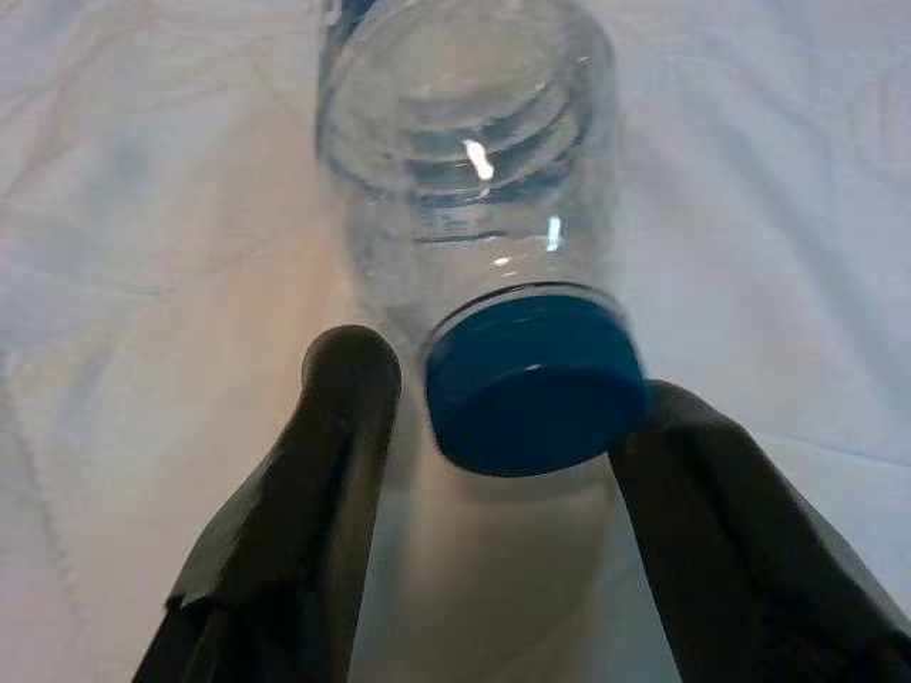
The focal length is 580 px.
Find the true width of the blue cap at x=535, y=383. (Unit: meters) roughly 0.029 meters
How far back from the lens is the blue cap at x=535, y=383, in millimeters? roughly 74 millimeters
